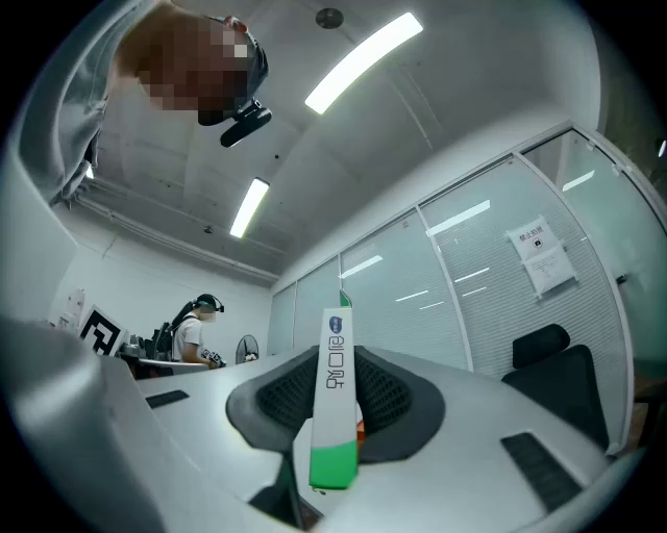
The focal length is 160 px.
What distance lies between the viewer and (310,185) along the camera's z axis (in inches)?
107.59

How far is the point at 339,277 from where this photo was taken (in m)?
2.102

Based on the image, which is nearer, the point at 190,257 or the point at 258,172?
the point at 258,172

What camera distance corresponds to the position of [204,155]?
1.993 meters

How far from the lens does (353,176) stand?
254.9 centimetres

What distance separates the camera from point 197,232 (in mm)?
3087

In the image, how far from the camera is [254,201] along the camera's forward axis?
198.7cm

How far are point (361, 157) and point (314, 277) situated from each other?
214.6 centimetres

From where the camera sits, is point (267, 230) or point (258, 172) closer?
point (258, 172)

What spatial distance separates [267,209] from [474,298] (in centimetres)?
364.1

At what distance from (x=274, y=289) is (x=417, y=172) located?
363.9 cm

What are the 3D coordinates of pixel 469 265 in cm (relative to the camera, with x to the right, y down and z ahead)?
(104.1, -1.0, 100.1)

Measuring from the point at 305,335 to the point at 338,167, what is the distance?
2793 millimetres

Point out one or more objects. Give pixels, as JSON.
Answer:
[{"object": "bandage box", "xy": [336, 401]}]

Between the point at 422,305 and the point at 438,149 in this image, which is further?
the point at 438,149

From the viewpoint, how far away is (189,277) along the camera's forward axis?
2.760 meters

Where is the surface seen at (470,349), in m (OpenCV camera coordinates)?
(0.933, 0.565, 0.810)

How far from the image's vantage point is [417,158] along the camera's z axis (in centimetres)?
169.8
